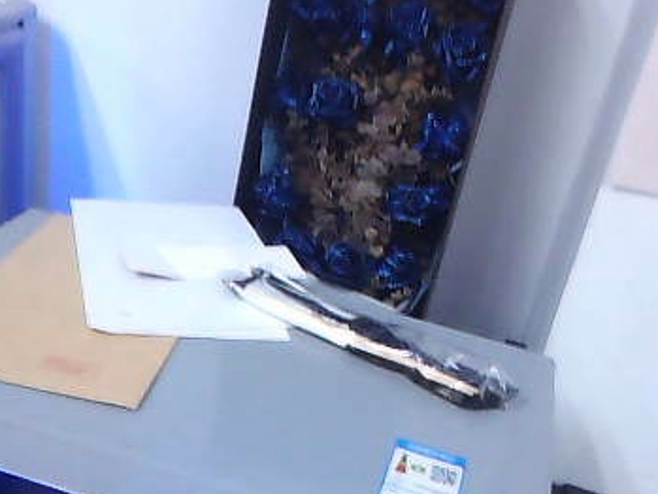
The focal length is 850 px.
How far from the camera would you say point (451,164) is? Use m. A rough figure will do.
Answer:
I'd estimate 0.81 m.
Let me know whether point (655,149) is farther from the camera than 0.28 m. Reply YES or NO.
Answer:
YES
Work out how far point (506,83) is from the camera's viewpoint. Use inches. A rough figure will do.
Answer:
Point (506,83) sits about 35 in away.
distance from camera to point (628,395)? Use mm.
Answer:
770 mm.
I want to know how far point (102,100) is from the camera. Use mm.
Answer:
1003 mm.
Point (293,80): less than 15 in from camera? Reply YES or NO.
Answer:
NO
